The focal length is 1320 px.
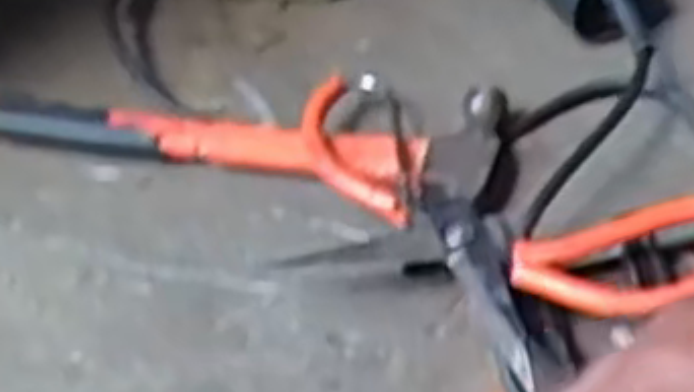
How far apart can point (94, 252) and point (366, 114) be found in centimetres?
14.5

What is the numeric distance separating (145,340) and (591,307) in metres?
0.20

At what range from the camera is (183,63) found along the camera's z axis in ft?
2.23

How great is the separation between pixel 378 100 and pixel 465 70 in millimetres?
50

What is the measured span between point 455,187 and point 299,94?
0.399 ft

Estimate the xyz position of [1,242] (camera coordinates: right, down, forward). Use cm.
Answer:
(-15.9, 2.2, 62.3)

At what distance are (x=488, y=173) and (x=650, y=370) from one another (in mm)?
210

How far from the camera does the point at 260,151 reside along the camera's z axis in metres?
0.63

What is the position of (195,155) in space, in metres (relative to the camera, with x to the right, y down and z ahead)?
(-0.071, -0.019, 0.636)

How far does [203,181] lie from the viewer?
2.076 ft

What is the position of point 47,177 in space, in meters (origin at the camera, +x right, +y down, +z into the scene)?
(-0.142, -0.008, 0.643)

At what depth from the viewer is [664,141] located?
25.00 inches

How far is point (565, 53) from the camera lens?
666mm

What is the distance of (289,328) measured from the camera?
22.81 inches

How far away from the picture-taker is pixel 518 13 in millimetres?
683

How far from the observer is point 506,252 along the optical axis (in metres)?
0.57

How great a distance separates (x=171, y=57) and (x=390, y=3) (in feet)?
0.38

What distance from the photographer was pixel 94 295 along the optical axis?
23.55 inches
